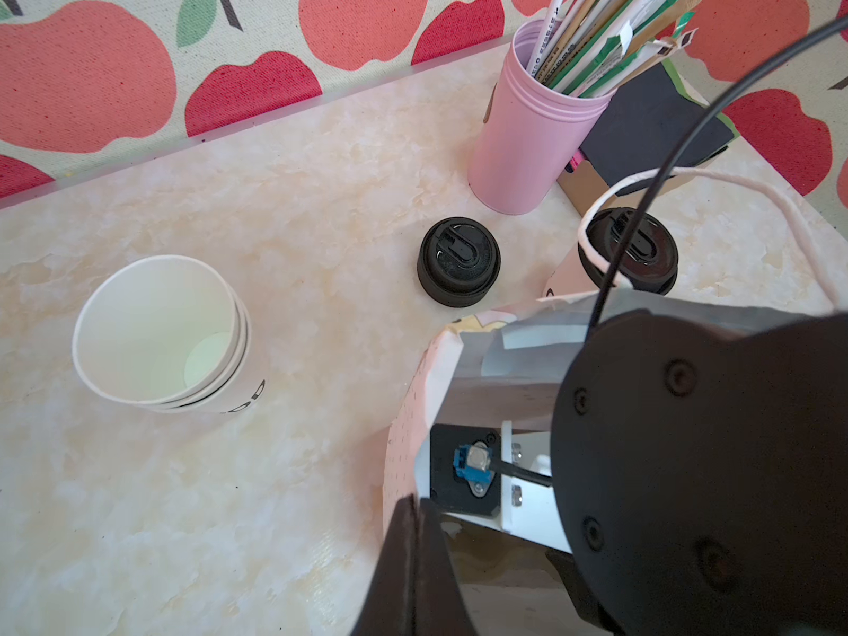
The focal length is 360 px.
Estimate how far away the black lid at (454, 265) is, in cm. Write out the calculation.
Physical span ≈ 9.2 cm
Endpoints: (433, 298), (482, 225)
Apparent span = √((482 - 433)² + (298 - 225)²) = 88 px
Depth = focal length × physical span / apparent span = 360 × 9.2 / 88 = 37.6 cm
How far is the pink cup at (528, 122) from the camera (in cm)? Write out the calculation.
Physical span ≈ 9.9 cm
Endpoints: (493, 98), (573, 154)
Apparent span = √((573 - 493)² + (154 - 98)²) = 98 px
Depth = focal length × physical span / apparent span = 360 × 9.9 / 98 = 36.4 cm
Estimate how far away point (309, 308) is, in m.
0.380
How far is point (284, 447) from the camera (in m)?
0.330
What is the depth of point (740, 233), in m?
0.497
